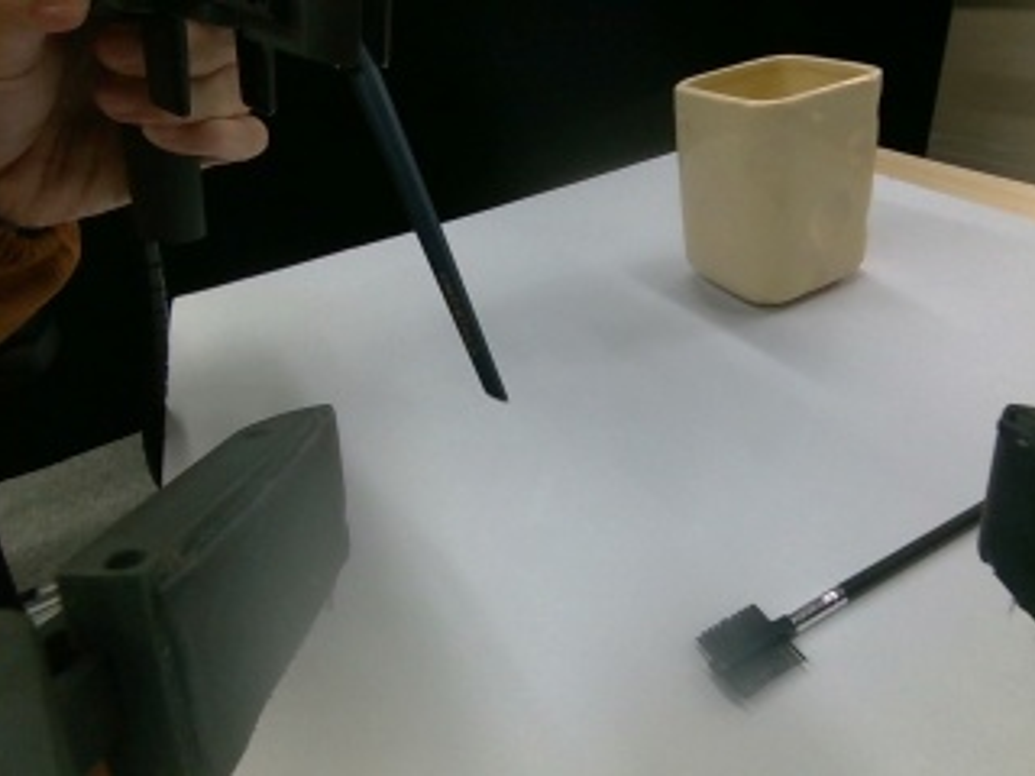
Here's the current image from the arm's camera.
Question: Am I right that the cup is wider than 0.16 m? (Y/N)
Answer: N

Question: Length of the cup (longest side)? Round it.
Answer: 0.14 m

